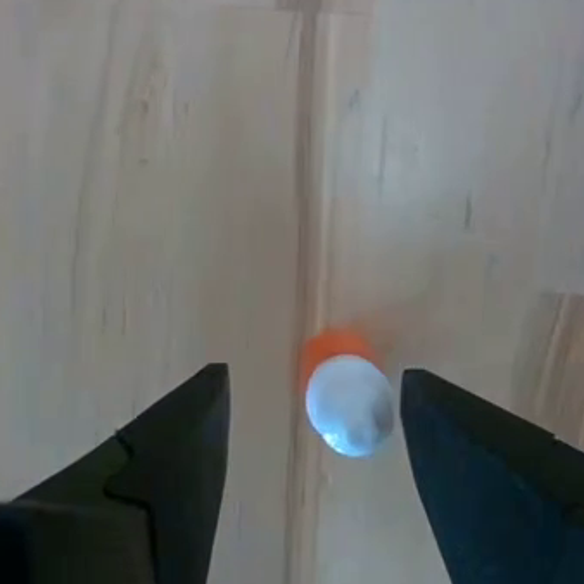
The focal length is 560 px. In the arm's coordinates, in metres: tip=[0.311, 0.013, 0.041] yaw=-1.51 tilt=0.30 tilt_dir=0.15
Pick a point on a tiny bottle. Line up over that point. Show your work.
Tiny bottle: at (346, 396)
Spot straight below the gripper: (316, 385)
Error right in the image ≈ 0.006 m
Error up in the image ≈ -0.001 m
Image right, in the arm's axes = (cos(yaw), sin(yaw)) = (cos(-1.51), sin(-1.51)) = (0.061, -0.998)
Image up, in the arm's axes = (-sin(yaw), cos(yaw)) = (0.998, 0.061)
Move = error right · image right + error up · image up = 0.006 · (0.061, -0.998) + (-0.001) · (0.998, 0.061) = (-0.001, -0.006) m
New position = tip + move = (0.311, 0.013) + (-0.001, -0.006) = (0.310, 0.007) m
Length of the move = √((-0.001)² + (-0.006)²) = 0.006 m
Lined up before the move (within 0.02 m)? 0.006 < 0.02, so yes
